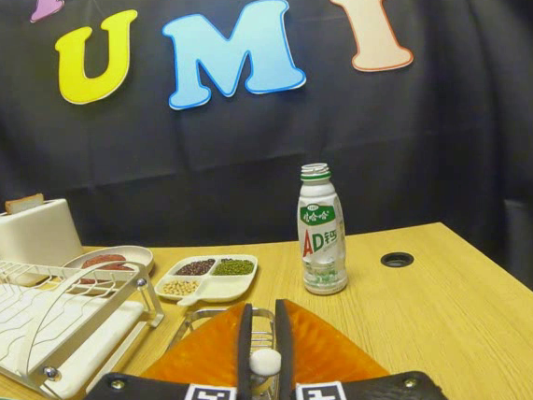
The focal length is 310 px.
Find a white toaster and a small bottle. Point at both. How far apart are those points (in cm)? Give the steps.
White toaster: pixel (29, 236), depth ~ 45.0 cm
Small bottle: pixel (319, 208), depth ~ 37.2 cm
Difference in the image plane ~ 53.1 cm
Depth difference = 45.0 - 37.2 = 7.8 cm
Total distance = sqrt(difference in the image plane**2 + depth difference**2) = sqrt(53.1**2 + 7.8**2) = 53.7 cm
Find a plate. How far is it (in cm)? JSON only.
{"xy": [224, 286], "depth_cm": 43.3}
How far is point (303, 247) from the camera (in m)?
0.395
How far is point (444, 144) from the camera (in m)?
0.680
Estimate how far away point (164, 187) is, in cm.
74.5
